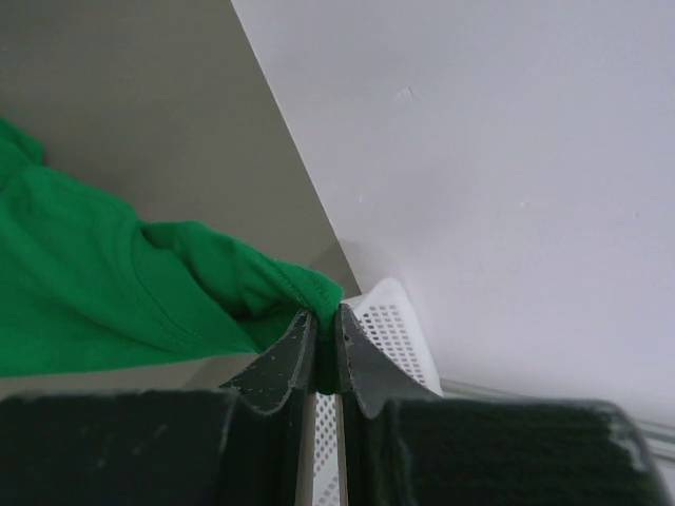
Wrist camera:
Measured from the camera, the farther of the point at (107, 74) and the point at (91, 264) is the point at (107, 74).
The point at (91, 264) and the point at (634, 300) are 46.0 cm apart.
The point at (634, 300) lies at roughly 39.4 cm from the camera.
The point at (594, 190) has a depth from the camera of 35.8 cm.
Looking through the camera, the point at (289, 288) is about 14.7 cm away.
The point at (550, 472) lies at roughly 3.0 cm from the camera.
